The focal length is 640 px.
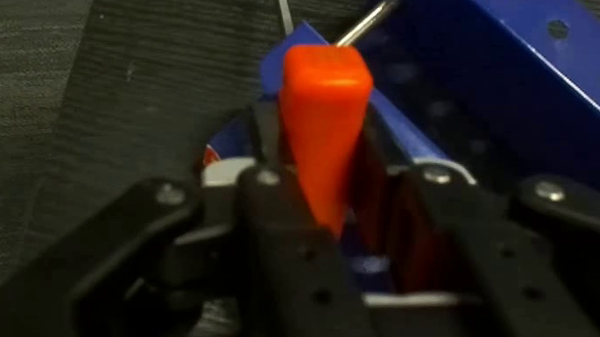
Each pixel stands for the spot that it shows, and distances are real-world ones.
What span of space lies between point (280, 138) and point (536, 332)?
79 mm

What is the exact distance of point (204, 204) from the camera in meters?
0.126

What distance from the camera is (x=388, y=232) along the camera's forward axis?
0.481ft

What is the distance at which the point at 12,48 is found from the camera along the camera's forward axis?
51.86 inches

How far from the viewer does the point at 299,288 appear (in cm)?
9.3

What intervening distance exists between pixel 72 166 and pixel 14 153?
1124 mm

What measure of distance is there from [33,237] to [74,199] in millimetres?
21

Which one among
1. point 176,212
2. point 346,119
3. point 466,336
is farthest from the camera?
point 346,119

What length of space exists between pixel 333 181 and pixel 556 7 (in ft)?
0.354

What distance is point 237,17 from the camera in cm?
28.0

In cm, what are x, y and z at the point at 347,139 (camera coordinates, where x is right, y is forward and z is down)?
(1.1, 15.7, -0.7)

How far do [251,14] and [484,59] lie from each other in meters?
0.102

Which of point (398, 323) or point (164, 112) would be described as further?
point (164, 112)

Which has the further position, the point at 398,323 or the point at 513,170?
the point at 513,170

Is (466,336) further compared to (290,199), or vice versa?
(290,199)

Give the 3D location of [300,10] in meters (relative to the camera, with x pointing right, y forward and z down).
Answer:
(0.000, 0.286, -0.071)

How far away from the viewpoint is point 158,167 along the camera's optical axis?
258mm

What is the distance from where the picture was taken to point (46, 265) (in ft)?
0.328

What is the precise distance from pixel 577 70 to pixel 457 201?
11.3cm

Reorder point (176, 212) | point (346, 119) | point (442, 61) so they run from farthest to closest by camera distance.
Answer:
point (442, 61)
point (346, 119)
point (176, 212)

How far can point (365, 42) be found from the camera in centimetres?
27.0

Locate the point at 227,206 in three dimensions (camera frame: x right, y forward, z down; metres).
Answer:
(-0.015, 0.130, 0.008)

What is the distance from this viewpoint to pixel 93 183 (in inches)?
9.93
